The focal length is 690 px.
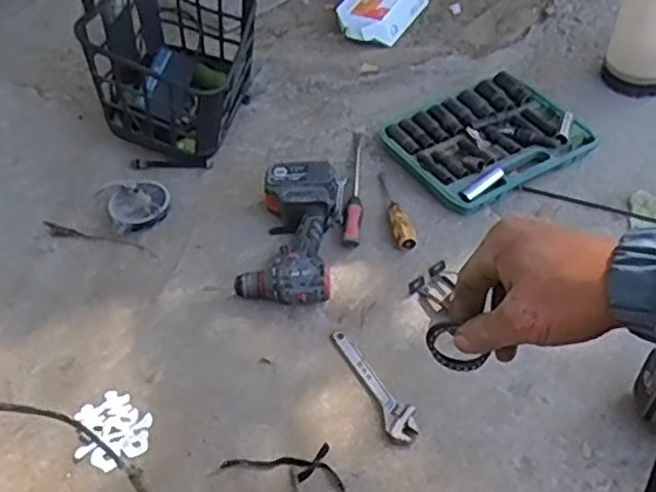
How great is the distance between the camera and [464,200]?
1.134 m

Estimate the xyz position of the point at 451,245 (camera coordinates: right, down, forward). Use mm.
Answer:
(196, -1, 1095)

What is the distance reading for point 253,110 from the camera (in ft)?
4.487

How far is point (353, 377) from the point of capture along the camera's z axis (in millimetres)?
950

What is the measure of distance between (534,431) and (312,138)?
67.4 cm

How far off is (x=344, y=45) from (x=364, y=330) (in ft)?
2.491

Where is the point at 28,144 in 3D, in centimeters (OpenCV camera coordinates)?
(-56.3, -19.1, 131.5)

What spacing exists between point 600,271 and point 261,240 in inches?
31.09

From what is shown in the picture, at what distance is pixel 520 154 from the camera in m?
1.208

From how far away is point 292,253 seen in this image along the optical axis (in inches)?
41.31

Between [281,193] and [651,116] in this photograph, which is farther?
[651,116]

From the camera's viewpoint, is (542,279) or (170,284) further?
(170,284)

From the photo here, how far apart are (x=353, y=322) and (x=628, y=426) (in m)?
0.390

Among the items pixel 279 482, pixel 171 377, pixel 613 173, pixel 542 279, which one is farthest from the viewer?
pixel 613 173

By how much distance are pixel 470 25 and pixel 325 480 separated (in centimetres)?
109.5

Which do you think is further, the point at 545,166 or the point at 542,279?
the point at 545,166

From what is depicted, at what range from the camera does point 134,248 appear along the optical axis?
111.8cm

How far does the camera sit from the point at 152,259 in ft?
3.621

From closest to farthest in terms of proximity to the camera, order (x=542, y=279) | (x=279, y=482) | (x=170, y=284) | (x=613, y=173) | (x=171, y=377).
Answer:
(x=542, y=279) → (x=279, y=482) → (x=171, y=377) → (x=170, y=284) → (x=613, y=173)

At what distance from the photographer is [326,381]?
95.0 centimetres

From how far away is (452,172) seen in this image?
3.871 feet

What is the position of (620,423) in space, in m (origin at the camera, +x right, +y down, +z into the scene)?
(0.373, 0.226, 0.879)

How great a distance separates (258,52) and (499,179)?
0.632m
